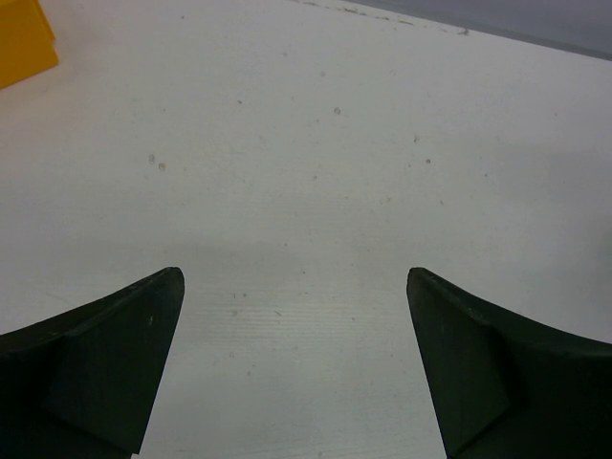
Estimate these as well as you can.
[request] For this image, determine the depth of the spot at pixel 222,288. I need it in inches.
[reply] About 11.6 in.
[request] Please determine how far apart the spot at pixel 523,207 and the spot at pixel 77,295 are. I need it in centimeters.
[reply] About 43.5 cm.
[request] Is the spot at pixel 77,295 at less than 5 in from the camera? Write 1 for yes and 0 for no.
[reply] 0
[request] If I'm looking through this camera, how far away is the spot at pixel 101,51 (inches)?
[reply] About 13.3 in.
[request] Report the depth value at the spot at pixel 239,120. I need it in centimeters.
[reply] About 35.0 cm.
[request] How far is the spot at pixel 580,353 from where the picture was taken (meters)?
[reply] About 0.061 m.
